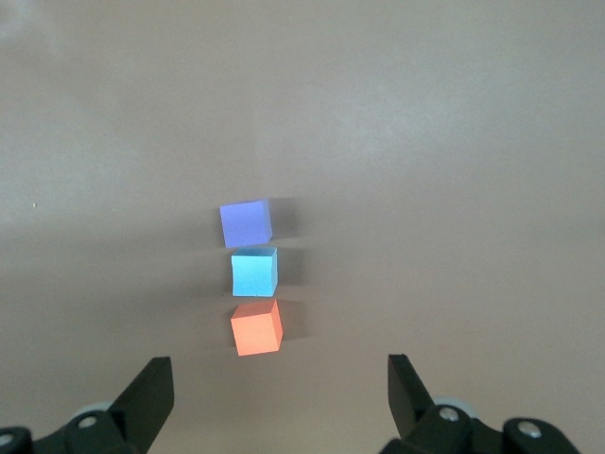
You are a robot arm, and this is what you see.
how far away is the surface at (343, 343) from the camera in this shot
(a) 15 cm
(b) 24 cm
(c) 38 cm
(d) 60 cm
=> (d)
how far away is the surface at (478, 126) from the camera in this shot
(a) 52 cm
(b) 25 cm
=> (a)
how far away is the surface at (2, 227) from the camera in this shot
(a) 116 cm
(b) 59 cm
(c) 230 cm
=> (b)
